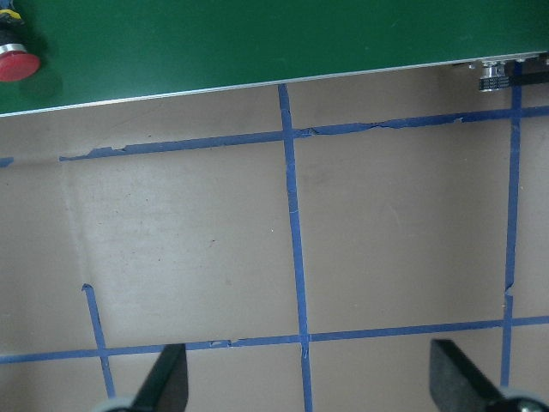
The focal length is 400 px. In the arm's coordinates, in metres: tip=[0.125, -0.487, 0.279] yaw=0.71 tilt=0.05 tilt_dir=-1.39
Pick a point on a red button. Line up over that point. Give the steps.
Red button: pixel (18, 64)
Going straight down, the gripper lands at: (294, 217)
Gap right in the image ≈ -0.228 m
Gap up in the image ≈ 0.151 m
Image right, in the arm's axes = (cos(yaw), sin(yaw)) = (cos(0.71), sin(0.71)) = (0.758, 0.652)
Image up, in the arm's axes = (-sin(yaw), cos(yaw)) = (-0.652, 0.758)
Move = gap right × image right + gap up × image up = -0.228 × (0.758, 0.652) + 0.151 × (-0.652, 0.758) = (-0.271, -0.034) m
Goal = tip + move = (0.125, -0.487) + (-0.271, -0.034) = (-0.146, -0.521) m
Distance to move = √((-0.271)² + (-0.034)²) = 0.273 m
Already lined up (within 0.02 m)? 0.273 ≥ 0.02, so no
